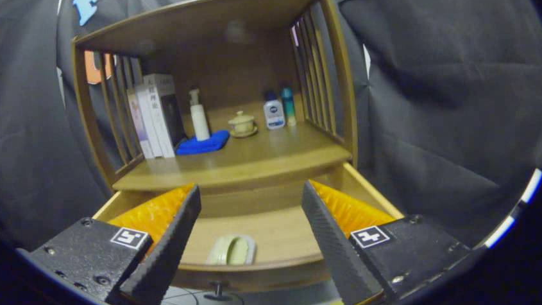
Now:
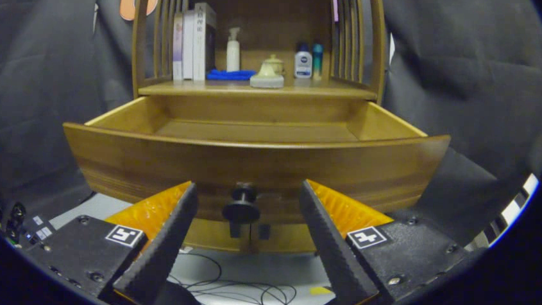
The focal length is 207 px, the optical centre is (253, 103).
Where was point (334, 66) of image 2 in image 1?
[307, 108]
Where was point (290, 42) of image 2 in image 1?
[256, 90]
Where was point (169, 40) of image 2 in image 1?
[129, 121]
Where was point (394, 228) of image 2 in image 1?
on the gripper
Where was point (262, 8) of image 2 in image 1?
[217, 59]
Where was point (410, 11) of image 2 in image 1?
[380, 19]
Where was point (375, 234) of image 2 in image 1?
on the gripper
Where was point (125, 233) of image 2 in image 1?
on the gripper
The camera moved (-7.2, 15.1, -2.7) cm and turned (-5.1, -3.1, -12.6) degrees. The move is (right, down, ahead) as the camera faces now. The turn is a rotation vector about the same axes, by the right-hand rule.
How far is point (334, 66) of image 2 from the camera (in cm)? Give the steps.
Same point in image 1: (307, 108)
Lens distortion: too large to triangulate
Depth by eye: about 67.8 cm
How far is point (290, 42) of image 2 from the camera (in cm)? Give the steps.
Same point in image 1: (256, 90)
Lens distortion: too large to triangulate
Depth by eye: about 70.5 cm
